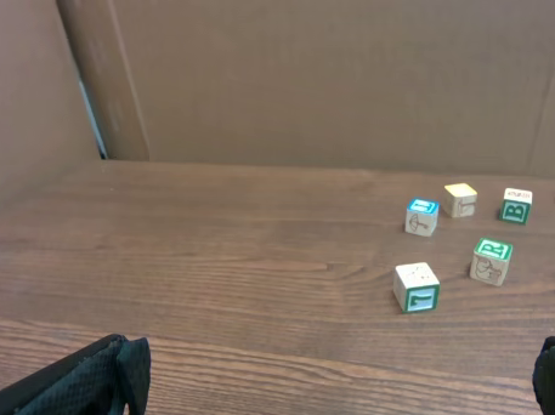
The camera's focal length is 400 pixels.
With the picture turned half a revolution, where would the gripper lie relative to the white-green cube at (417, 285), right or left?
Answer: right
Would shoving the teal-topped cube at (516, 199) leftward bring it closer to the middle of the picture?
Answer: yes
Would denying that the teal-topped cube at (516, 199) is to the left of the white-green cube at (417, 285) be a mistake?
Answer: no
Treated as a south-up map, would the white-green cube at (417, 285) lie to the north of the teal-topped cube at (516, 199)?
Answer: yes
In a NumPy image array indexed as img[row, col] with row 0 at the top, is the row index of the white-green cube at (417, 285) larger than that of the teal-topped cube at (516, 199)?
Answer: yes
